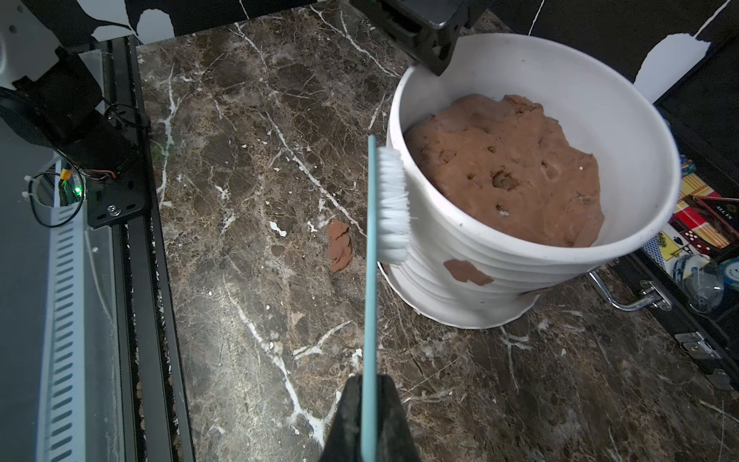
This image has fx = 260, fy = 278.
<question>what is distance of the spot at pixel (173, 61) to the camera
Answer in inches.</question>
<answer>Approx. 18.8 inches</answer>
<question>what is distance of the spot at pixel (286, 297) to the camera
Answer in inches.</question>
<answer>Approx. 12.1 inches</answer>
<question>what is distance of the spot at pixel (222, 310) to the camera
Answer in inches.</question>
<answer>Approx. 11.8 inches</answer>
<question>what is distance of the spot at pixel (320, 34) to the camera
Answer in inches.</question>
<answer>Approx. 20.3 inches</answer>
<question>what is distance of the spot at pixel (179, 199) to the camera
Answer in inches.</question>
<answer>Approx. 14.1 inches</answer>
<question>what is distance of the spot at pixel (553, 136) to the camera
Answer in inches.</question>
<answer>Approx. 9.0 inches</answer>
